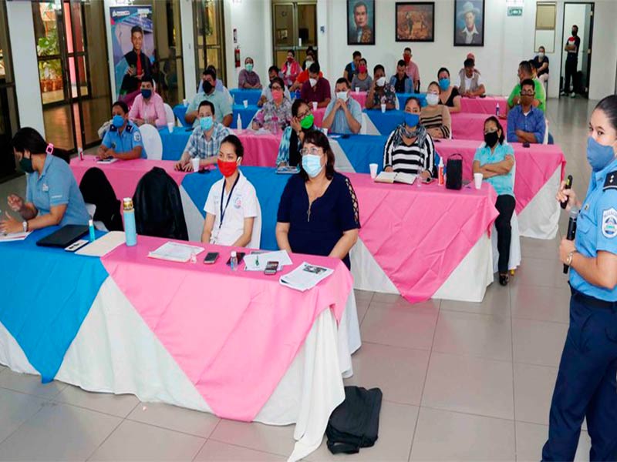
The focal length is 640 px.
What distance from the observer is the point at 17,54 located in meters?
8.88

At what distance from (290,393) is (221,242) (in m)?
1.31

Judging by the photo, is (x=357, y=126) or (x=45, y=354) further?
(x=357, y=126)

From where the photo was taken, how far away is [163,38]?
1298 centimetres

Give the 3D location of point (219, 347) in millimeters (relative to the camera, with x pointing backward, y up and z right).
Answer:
(-3309, -604, -461)

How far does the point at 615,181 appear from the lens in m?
2.36

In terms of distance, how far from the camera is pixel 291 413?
331cm

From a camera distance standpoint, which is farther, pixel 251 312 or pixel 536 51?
pixel 536 51

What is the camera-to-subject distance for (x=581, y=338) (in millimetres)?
2537

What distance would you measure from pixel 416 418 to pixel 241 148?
2.07 m

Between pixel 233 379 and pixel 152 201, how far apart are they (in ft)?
6.01

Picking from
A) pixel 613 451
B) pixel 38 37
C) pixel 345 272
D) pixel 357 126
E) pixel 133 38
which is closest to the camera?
pixel 613 451

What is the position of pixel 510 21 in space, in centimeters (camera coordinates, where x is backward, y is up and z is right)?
(-1526, 499, 483)

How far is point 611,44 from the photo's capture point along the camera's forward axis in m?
16.7

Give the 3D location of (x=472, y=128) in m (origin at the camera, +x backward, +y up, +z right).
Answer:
(-9.15, 1.46, 2.34)

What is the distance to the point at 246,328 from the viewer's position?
3.23 meters

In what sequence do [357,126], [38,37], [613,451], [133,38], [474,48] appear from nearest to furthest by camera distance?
1. [613,451]
2. [357,126]
3. [38,37]
4. [133,38]
5. [474,48]

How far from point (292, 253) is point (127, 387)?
1207 mm

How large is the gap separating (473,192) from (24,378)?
3.29 m

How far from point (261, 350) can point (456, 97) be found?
22.8 ft

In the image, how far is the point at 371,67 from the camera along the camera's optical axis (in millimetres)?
16562

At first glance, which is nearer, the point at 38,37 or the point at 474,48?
the point at 38,37

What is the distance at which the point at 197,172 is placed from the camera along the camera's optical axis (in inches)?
219
